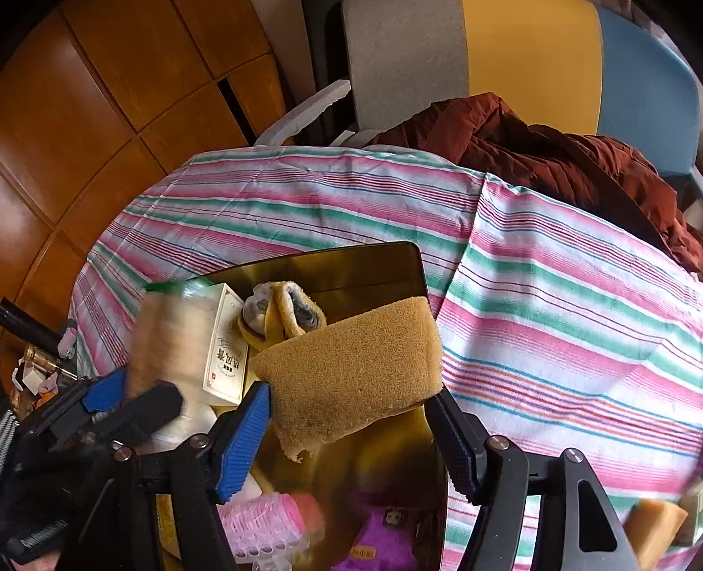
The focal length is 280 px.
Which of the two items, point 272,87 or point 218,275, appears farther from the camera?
point 272,87

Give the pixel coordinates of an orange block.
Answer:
(652, 525)

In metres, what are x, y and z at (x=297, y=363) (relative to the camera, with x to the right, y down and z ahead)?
(-0.023, 0.032, 0.112)

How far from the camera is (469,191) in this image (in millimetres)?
284

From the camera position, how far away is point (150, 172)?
2.296 feet

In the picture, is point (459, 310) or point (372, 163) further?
point (372, 163)

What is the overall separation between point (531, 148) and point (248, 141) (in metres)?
1.08

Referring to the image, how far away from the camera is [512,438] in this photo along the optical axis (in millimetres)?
149

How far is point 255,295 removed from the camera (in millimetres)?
205

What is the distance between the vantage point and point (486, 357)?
0.19m

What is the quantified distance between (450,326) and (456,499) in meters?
0.13

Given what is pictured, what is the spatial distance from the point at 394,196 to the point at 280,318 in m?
0.20

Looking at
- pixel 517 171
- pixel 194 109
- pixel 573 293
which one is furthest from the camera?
pixel 194 109

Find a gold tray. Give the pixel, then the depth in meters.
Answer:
(348, 266), 0.223 meters

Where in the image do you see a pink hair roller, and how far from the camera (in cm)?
(261, 521), 11.7 cm

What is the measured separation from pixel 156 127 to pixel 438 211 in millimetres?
947

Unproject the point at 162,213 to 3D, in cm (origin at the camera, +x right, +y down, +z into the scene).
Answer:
(-40.6, -16.7, 49.1)

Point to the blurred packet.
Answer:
(171, 339)

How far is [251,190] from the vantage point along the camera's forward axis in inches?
15.89

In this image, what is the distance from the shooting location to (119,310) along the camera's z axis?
1.144 ft

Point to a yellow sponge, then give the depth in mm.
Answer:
(348, 362), 108 mm

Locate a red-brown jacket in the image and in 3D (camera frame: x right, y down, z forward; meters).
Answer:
(552,153), at (0.307, -0.212, 0.312)

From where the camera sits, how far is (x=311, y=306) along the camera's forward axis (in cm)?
21.1
